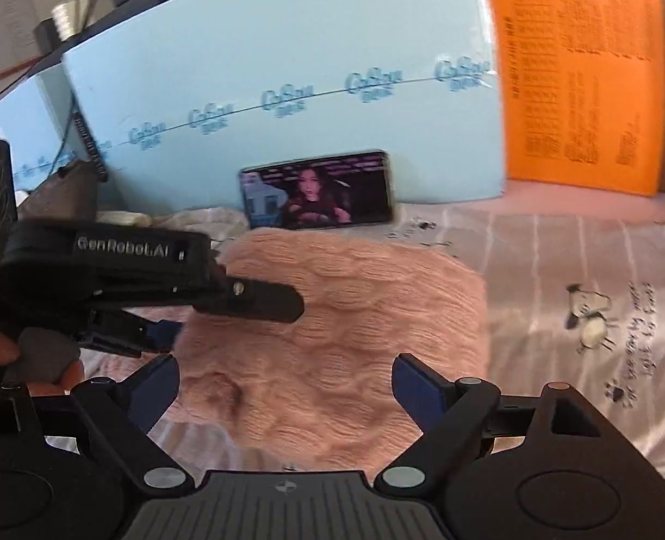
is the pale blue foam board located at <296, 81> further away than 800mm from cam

No

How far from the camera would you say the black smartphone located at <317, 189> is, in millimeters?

415mm

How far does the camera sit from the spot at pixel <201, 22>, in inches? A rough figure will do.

13in

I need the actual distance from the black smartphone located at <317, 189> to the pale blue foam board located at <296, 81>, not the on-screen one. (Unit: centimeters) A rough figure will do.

11cm

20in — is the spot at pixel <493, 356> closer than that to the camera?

Yes

